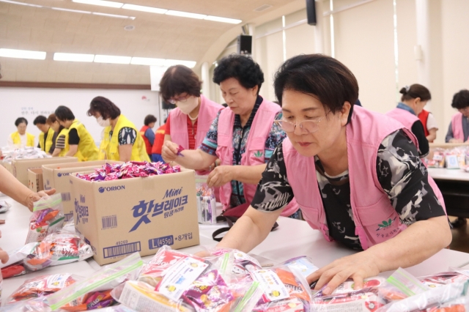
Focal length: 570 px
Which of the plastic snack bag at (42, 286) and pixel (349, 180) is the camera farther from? Pixel (349, 180) is more distant.
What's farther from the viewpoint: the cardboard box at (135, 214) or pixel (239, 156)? Pixel (239, 156) is deeper.
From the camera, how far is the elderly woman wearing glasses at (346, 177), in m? Looks like 1.75m.
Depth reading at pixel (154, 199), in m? Depth: 1.87m.
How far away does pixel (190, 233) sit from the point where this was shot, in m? Somewhere near 1.95m.
